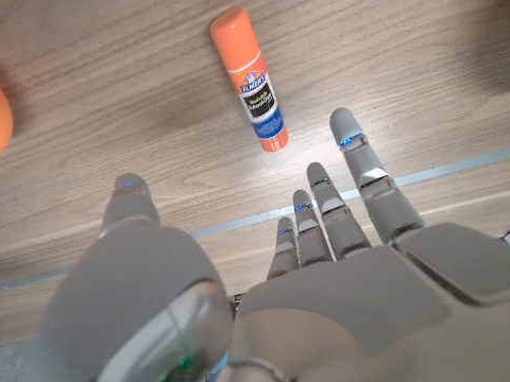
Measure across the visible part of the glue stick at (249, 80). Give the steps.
True span ≈ 2.6 cm
Edges: (234, 86), (268, 75)
Span in pixels = √((268 - 234)² + (86 - 75)²) = 36 px
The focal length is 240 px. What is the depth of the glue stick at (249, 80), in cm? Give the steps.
Depth = focal length × true span / span in pixels = 240 × 2.6 / 36 = 17.3 cm
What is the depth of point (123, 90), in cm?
19.1
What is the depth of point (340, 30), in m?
0.18
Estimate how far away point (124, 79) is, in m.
0.18
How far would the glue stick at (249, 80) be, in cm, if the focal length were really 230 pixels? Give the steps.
Depth = focal length × true span / span in pixels = 230 × 2.6 / 36 = 16.6 cm
